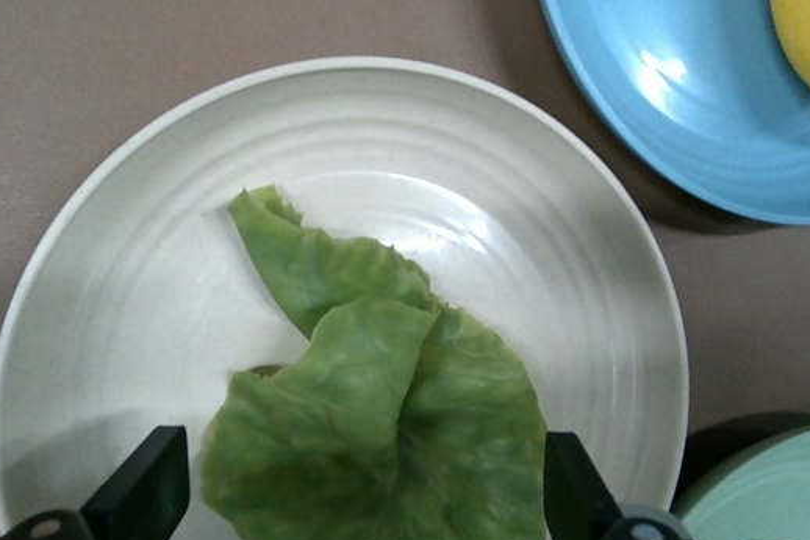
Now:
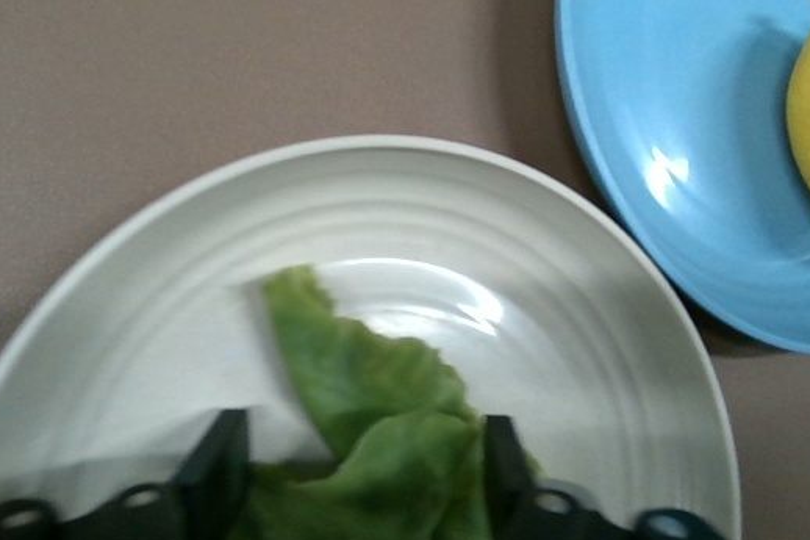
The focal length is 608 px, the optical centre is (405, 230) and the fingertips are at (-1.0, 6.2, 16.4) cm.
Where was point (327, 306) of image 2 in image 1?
[295, 219]
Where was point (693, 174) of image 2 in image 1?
[678, 64]
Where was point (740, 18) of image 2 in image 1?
out of view
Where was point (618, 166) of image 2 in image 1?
[599, 66]
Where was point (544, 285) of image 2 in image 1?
[511, 192]
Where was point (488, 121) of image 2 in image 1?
[474, 33]
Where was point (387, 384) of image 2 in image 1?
[348, 280]
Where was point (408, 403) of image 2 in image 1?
[371, 294]
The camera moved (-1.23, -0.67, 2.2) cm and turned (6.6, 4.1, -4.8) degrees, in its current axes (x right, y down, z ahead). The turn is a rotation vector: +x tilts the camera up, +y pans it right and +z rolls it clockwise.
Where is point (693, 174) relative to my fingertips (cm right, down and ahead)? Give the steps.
In image 1: (678, 64)
Lens distortion: small
Without the rotation = (678, 64) rotated by (-6.6, -4.1, 4.8) degrees = (631, 161)
Disparity in x = 631 - 693 = -62 px
Pixels from centre = 631 - 405 = 226 px
Depth = (focal length × move right - pixels from centre × move ahead) / disparity = (608 × (-1.23) - 226 × 2.2) / (-62) = (-747.84 - 497.2) / (-62) = -1245.04 / (-62) = 20.1 cm
Right of the camera = (x - centre x) × depth / focal length = (693 - 405) × 20.1 / 608 = 9.5 cm
Down from the camera = (y - centre y) × depth / focal length = (174 - 230) × 20.1 / 608 = -1.9 cm
From the fingertips = (right, down, depth) - fingertips = (9.5, -1.9, 20.1) - (-1.0, 6.2, 16.4) = (10.5, -8.1, 3.7) cm
Would the fingertips close on that exact spot? no
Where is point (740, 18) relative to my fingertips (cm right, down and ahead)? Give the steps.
In image 1: out of view, so can't triangulate
Depth by eye ≈ 21.4 cm
Right of the camera ≈ 11.9 cm
Down from the camera ≈ -7.6 cm
From the fingertips = (right, down, depth) - fingertips = (11.9, -7.6, 21.4) - (-1.0, 6.2, 16.4) = (12.9, -13.8, 5.0) cm
Would the fingertips close on that exact spot? no
